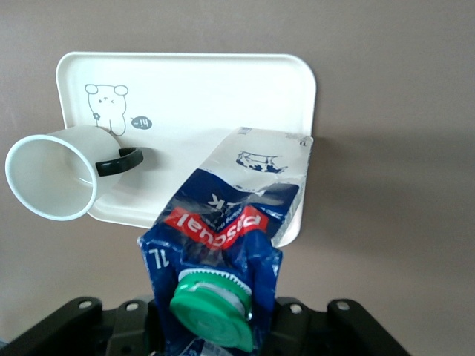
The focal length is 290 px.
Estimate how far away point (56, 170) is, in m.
0.35
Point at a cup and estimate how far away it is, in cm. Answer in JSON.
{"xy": [55, 173], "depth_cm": 34.5}
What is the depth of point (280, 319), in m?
0.11
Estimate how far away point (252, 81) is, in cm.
30.3
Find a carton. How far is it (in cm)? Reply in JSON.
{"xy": [230, 215], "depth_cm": 12.7}
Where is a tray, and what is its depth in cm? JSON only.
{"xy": [208, 81], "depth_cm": 31.3}
